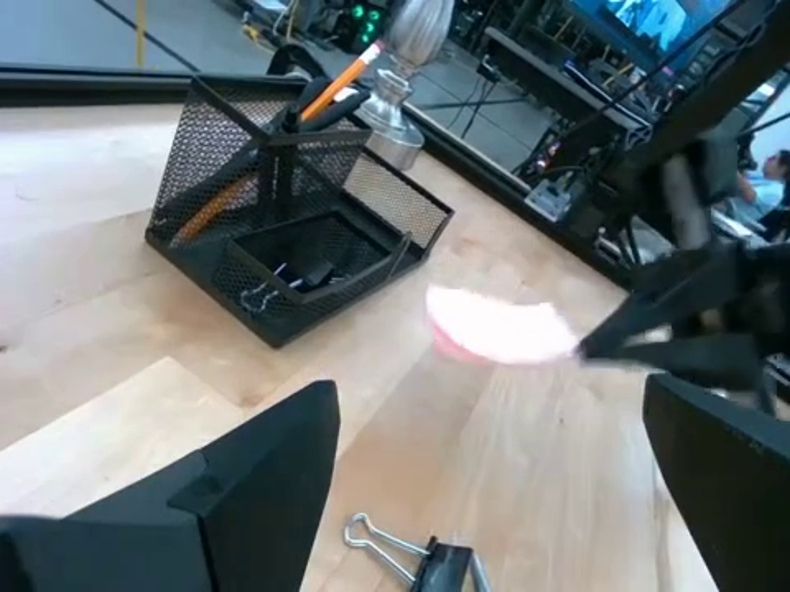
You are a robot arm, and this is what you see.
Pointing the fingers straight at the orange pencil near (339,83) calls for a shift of 7.2 centimetres left and 7.0 centimetres up.
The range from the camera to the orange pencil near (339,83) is 32.9 centimetres.
